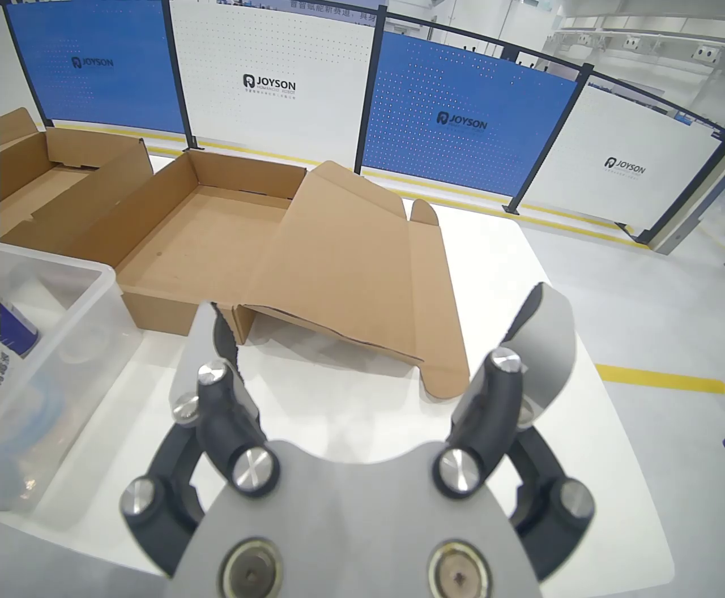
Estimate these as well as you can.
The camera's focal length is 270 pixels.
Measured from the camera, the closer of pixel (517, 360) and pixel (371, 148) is pixel (517, 360).
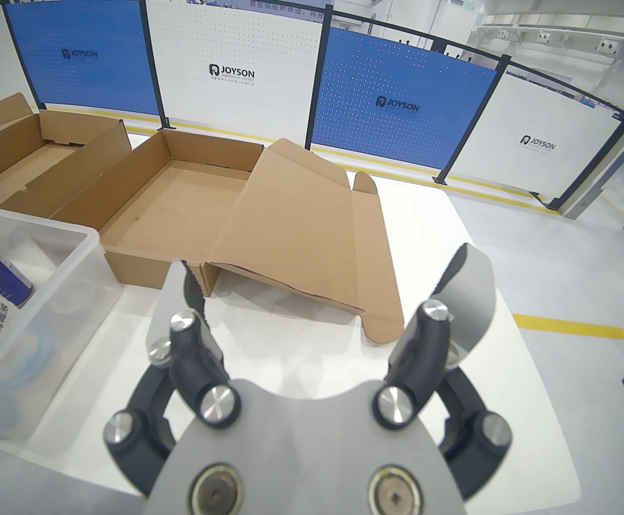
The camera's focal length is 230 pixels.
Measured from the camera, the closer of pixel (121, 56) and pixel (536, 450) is pixel (536, 450).
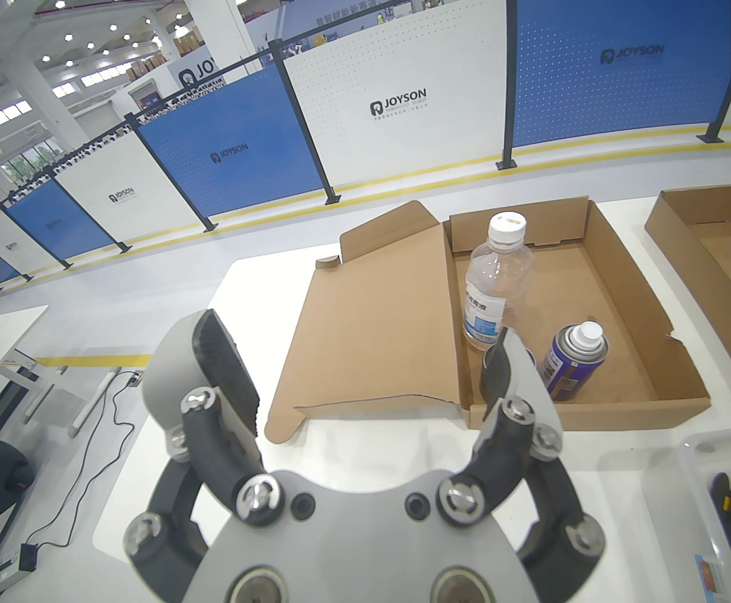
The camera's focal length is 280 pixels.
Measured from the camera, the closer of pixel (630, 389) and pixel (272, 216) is pixel (630, 389).
